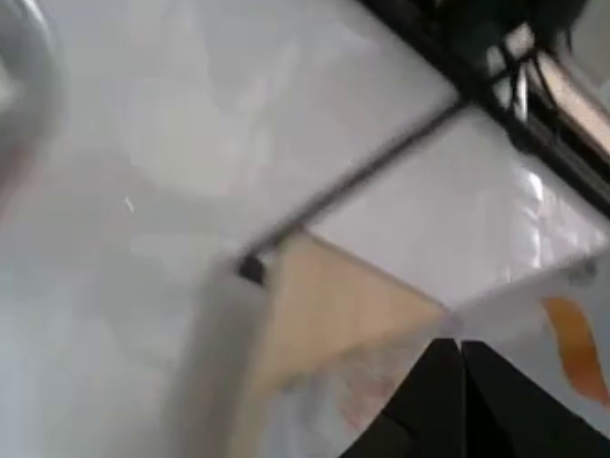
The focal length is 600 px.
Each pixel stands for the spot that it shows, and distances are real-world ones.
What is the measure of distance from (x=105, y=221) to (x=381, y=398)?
0.484 feet

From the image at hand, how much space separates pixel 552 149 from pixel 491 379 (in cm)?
50.6

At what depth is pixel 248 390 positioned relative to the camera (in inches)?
8.98

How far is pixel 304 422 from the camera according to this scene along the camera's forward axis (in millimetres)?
213

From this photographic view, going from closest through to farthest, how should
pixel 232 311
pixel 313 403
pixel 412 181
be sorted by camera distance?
pixel 313 403 < pixel 232 311 < pixel 412 181

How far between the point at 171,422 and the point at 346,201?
16.9 centimetres

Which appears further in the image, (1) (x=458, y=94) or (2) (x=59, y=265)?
(1) (x=458, y=94)

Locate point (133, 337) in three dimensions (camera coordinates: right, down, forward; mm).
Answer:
(-69, 45, 256)

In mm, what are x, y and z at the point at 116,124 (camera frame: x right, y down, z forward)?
(-84, -47, 293)

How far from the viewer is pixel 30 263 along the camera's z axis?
0.24 metres

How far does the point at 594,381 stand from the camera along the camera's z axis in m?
0.13

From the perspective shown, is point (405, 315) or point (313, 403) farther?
point (405, 315)

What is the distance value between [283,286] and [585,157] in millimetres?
444

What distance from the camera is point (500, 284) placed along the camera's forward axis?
430 millimetres

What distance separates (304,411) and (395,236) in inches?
7.22

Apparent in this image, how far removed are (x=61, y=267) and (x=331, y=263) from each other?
0.11 m

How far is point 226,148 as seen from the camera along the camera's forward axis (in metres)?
0.33

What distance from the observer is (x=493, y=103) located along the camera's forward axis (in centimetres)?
49.8

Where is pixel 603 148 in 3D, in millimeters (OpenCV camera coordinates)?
(324, -89, 610)

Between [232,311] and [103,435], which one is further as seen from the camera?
[232,311]

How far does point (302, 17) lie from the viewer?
1.335 feet

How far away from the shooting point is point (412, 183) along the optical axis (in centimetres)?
41.0

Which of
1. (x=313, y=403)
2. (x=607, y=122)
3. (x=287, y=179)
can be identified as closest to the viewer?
(x=313, y=403)
